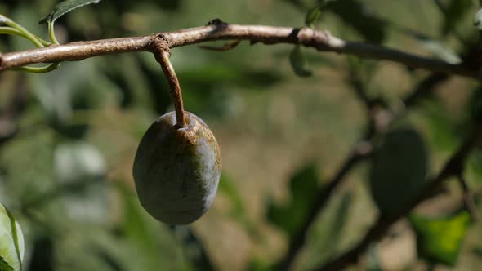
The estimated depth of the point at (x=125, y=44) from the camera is 305 millimeters.
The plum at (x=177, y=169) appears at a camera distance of 334 millimeters.
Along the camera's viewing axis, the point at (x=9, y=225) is 318 millimeters out.
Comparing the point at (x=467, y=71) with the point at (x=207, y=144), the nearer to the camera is the point at (x=207, y=144).
